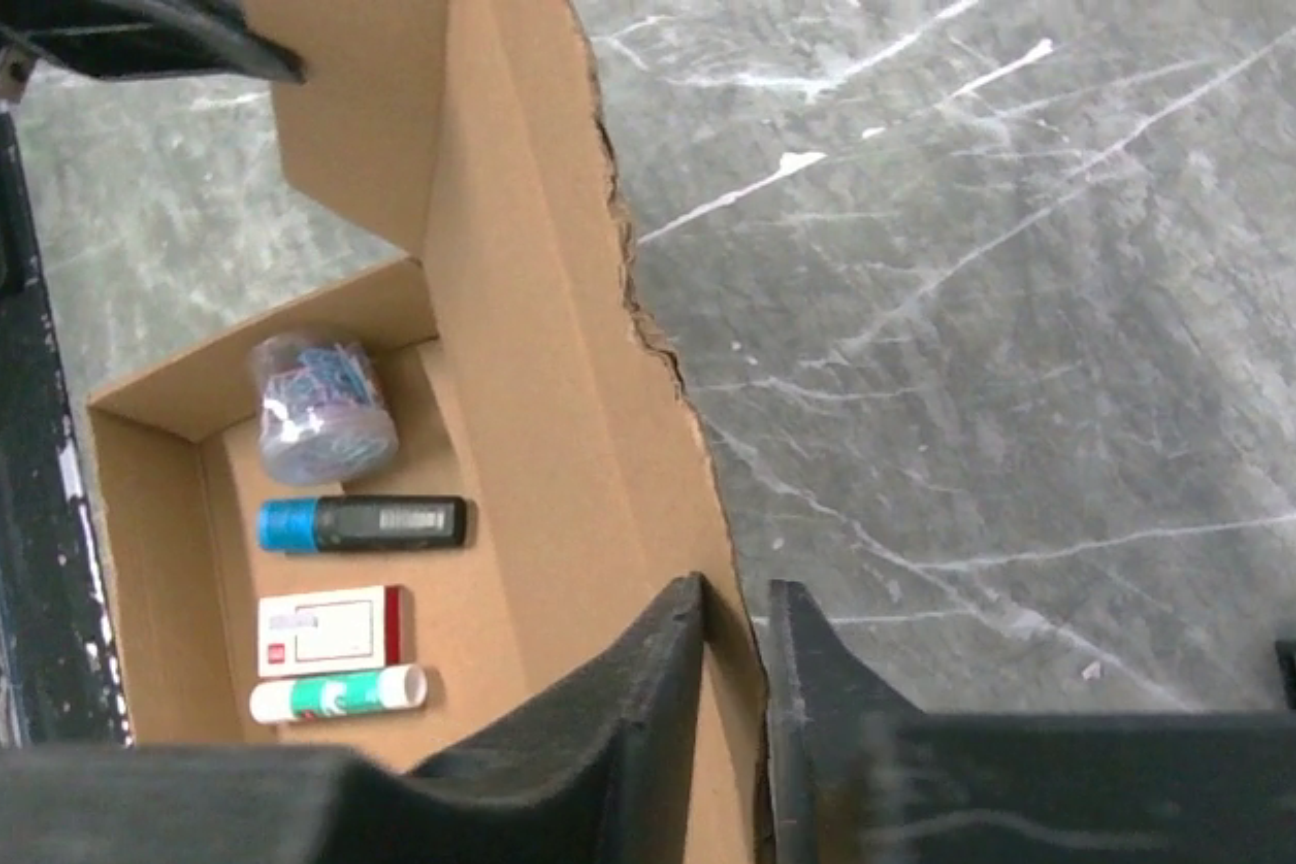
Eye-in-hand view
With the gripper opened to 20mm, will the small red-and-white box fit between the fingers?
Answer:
No
